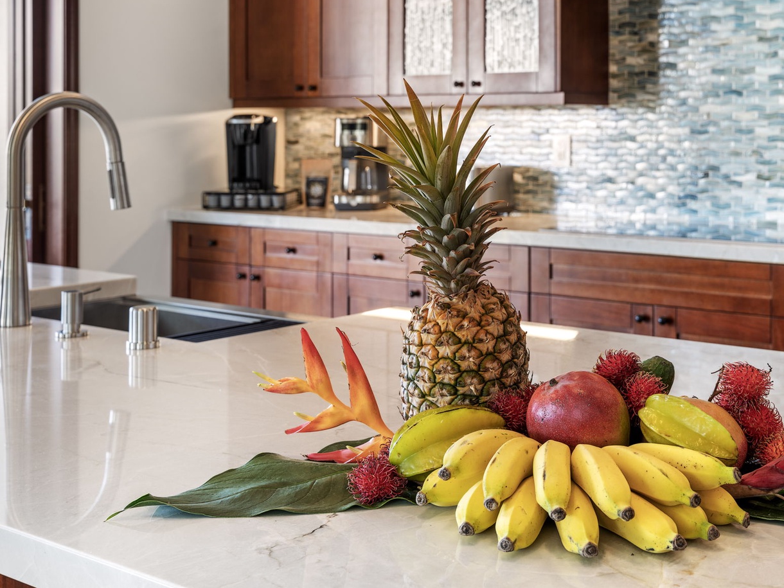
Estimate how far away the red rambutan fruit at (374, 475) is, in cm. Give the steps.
Endpoints: (350, 493), (396, 467)
Physical size ≈ 5.2 cm
Size in pixels = sqrt((396 - 350)^2 + (493 - 467)^2) = 53 px
Focal length ≈ 980 px
Depth = focal length * physical size / size in pixels = 980 * 5.2 / 53 = 96.2 cm
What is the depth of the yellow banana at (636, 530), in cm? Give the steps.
Endpoints: (595, 506), (673, 550)
Physical size ≈ 7.8 cm
Size in pixels = sqrt((673 - 595)^2 + (550 - 506)^2) = 90 px
Depth = focal length * physical size / size in pixels = 980 * 7.8 / 90 = 84.9 cm
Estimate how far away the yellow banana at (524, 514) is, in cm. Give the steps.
Endpoints: (533, 477), (498, 548)
Physical size ≈ 7.0 cm
Size in pixels = sqrt((533 - 498)^2 + (548 - 477)^2) = 79 px
Depth = focal length * physical size / size in pixels = 980 * 7.0 / 79 = 86.8 cm
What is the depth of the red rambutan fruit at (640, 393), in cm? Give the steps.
Endpoints: (626, 402), (659, 377)
Physical size ≈ 4.3 cm
Size in pixels = sqrt((659 - 626)^2 + (402 - 377)^2) = 41 px
Depth = focal length * physical size / size in pixels = 980 * 4.3 / 41 = 102.8 cm
